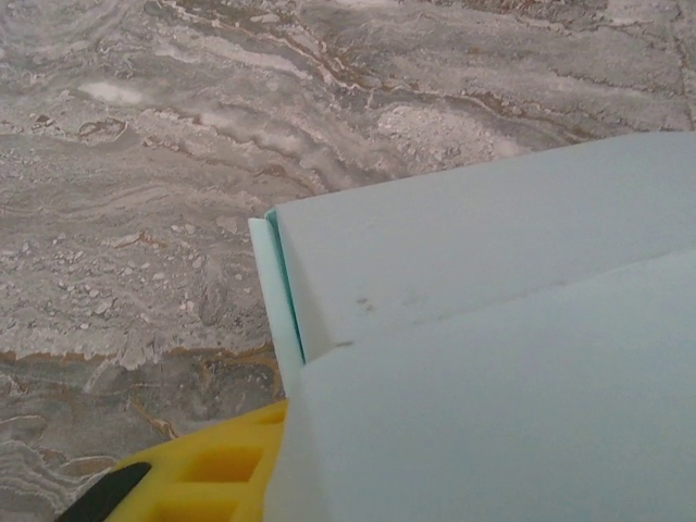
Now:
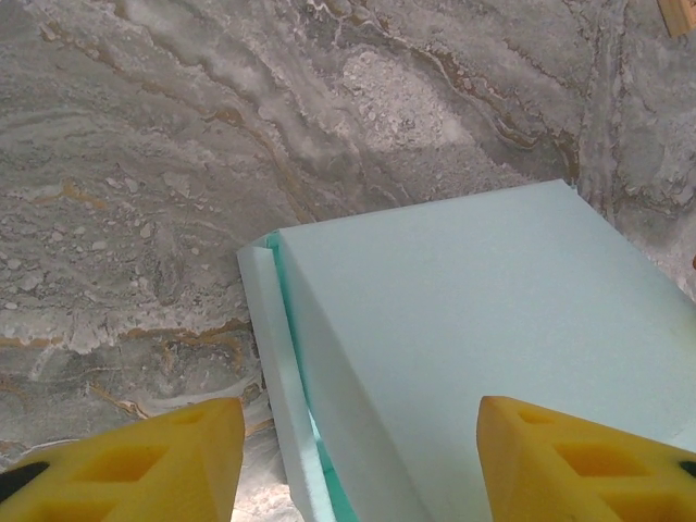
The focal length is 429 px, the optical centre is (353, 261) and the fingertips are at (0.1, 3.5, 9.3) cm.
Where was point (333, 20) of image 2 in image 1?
[364, 92]
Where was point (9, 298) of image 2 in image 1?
[84, 320]
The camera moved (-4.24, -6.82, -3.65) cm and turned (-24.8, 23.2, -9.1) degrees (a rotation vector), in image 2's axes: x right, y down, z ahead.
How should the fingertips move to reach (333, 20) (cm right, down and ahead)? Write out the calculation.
In image 1: (364, 92)
Lens distortion: small
Corrected for the turn = (364, 92) rotated by (24.8, -23.2, 9.1) degrees = (210, -228)
Shift in y = -228 - 20 = -248 px
Pixels from centre = -228 - 261 = -489 px
Depth = (focal length * move down - pixels from centre * move ahead) / shift = (429 * (-6.82) - (-489) * (-3.65)) / (-248) = (-2925.78 - 1784.85) / (-248) = -4710.63 / (-248) = 19.0 cm
Right of the camera = (x - centre x) * depth / focal length = (333 - 353) * 19.0 / 429 = -0.9 cm
Down from the camera = (y - centre y) * depth / focal length = (20 - 261) * 19.0 / 429 = -10.7 cm
Offset = (right, down, depth) - fingertips = (-0.9, -10.7, 19.0) - (0.1, 3.5, 9.3) = (-1.0, -14.2, 9.7) cm
If I closed now, would that point be between the fingertips? no
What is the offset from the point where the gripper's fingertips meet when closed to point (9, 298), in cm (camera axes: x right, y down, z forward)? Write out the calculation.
In image 1: (84, 320)
Lens distortion: small
Corrected for the turn = (84, 320) rotated by (24.8, -23.2, 9.1) degrees = (-301, 17)
Shift in x = -301 - 9 = -310 px
Pixels from centre = -301 - 353 = -654 px
Depth = (focal length * move right - pixels from centre * move ahead) / shift = (429 * (-4.24) - (-654) * (-3.65)) / (-310) = (-1818.96 - 2387.1) / (-310) = -4206.06 / (-310) = 13.6 cm
Right of the camera ≈ -11.1 cm
Down from the camera ≈ 1.2 cm
Offset = (right, down, depth) - fingertips = (-11.1, 1.2, 13.6) - (0.1, 3.5, 9.3) = (-11.2, -2.3, 4.3) cm
If I closed now, would that point be between the fingertips? no
